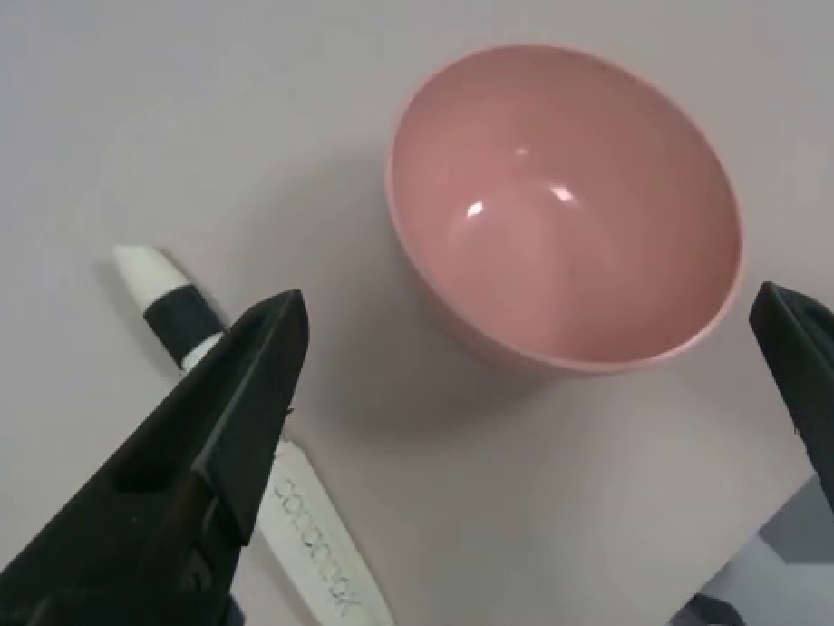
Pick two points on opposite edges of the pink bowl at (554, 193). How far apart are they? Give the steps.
True span ~ 15.3 cm
Endpoints: (484, 52), (641, 365)
Span in the image = sqrt((641 - 484)**2 + (365 - 52)**2) = 350 px
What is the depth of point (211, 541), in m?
0.082
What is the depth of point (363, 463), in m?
0.250
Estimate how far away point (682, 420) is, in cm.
30.1
